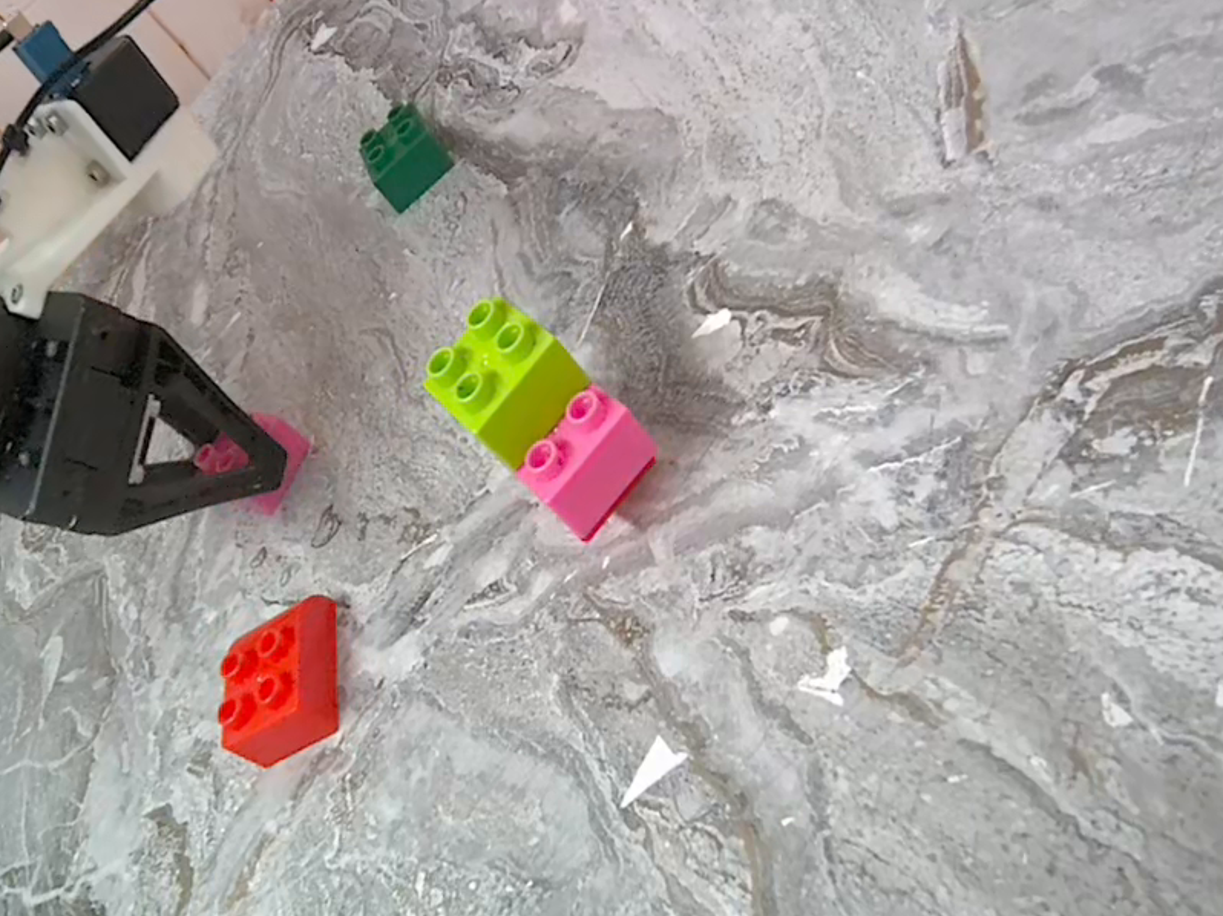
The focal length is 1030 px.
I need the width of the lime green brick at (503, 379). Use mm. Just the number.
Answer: 35
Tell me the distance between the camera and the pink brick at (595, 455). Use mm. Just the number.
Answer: 275
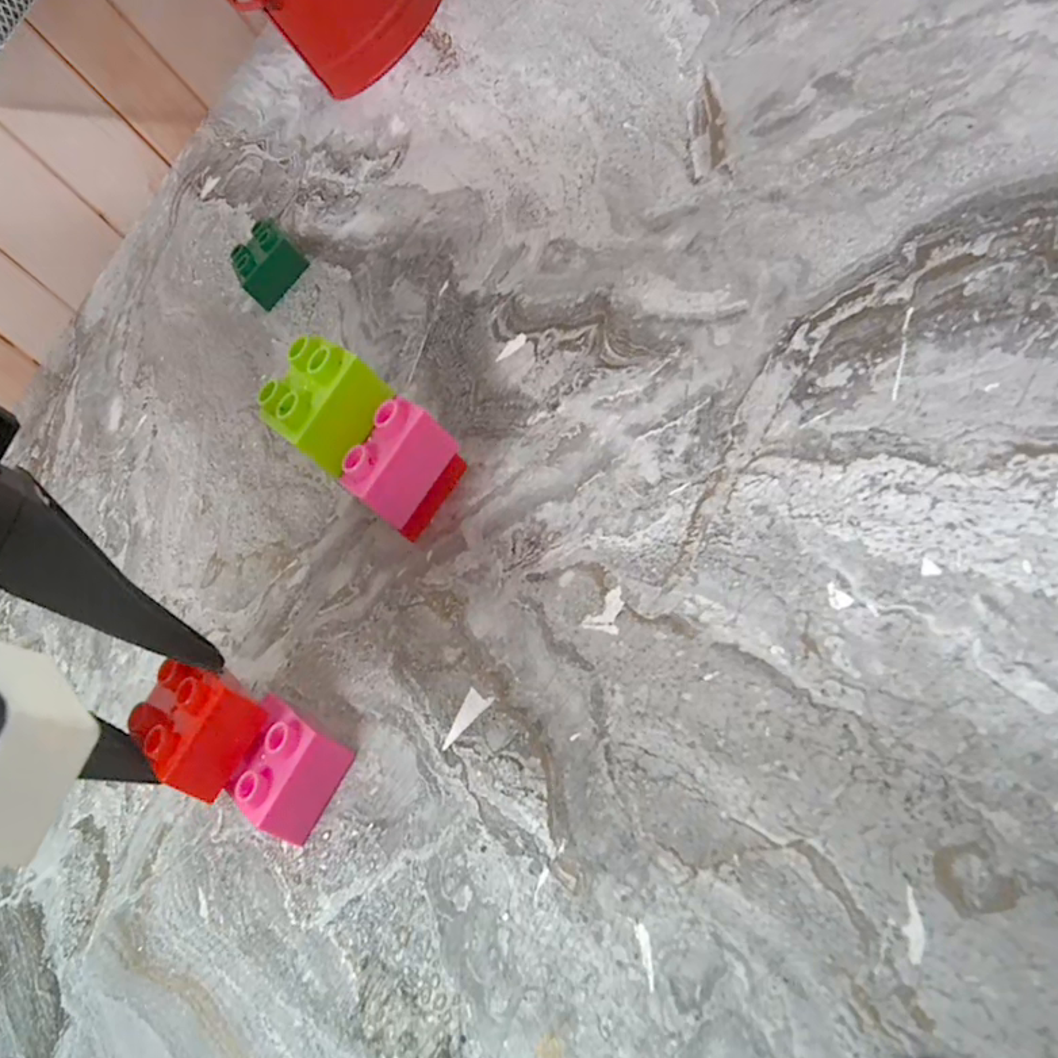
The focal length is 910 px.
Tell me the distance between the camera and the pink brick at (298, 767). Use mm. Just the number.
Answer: 276
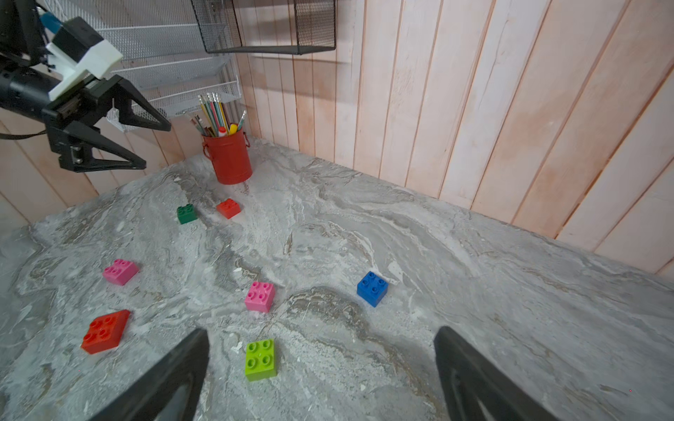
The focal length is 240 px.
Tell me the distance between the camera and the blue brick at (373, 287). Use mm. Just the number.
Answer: 331
